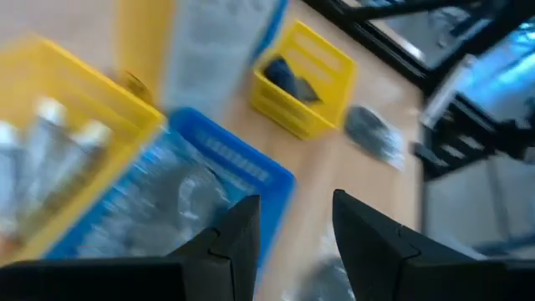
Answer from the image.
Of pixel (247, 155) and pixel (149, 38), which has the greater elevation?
pixel (149, 38)
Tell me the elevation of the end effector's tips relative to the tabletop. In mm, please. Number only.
155
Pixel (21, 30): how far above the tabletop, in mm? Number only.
0
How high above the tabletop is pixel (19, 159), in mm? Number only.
29
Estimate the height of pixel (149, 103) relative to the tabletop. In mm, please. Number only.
52
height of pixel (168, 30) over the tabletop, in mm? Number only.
128
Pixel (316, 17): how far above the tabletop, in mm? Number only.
0
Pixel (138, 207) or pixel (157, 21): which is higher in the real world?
pixel (157, 21)
